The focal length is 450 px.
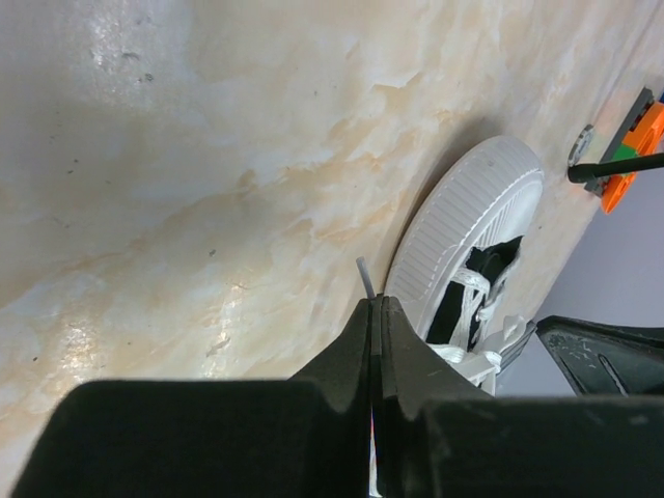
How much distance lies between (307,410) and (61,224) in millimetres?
97

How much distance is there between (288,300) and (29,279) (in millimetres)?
95

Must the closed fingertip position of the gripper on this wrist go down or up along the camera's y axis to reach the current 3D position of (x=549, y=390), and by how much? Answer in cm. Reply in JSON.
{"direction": "down", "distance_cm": 25.8}

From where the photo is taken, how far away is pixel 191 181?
12.5 centimetres

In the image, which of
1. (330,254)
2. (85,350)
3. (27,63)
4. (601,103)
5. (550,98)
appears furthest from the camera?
(601,103)

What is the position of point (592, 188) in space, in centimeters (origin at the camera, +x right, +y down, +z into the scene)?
(31.3, -7.3, 50.7)

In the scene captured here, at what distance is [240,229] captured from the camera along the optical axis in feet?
0.486

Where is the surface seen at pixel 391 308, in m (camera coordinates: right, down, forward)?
(0.018, 0.017, 0.130)

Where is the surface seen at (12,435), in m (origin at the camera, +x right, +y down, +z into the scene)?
(-0.085, 0.050, 0.129)

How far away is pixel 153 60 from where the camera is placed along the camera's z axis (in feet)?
0.336

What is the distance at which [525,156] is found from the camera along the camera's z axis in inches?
8.31

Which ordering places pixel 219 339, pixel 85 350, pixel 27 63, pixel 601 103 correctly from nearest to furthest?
1. pixel 27 63
2. pixel 85 350
3. pixel 219 339
4. pixel 601 103

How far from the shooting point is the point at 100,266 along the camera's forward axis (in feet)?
0.395

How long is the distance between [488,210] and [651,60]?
1.264 ft

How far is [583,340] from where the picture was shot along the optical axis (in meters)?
0.243

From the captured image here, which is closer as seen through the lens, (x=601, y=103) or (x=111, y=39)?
(x=111, y=39)

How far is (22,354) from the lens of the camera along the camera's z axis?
0.118 meters

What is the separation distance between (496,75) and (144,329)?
0.624 ft

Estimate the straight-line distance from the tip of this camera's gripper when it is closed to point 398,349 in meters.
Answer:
0.051

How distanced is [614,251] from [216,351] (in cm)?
74.3

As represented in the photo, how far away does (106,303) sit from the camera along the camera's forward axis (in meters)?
0.128

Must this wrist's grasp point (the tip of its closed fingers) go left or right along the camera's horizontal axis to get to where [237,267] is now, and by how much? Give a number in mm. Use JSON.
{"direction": "left", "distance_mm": 48}

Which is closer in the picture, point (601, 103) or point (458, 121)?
point (458, 121)

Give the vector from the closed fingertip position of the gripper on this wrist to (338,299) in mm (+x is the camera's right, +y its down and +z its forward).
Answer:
(-12, 5, 71)

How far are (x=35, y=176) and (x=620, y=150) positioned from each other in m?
0.562

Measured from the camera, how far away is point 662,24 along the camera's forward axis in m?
0.392

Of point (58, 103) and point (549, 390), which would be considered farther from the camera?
point (549, 390)
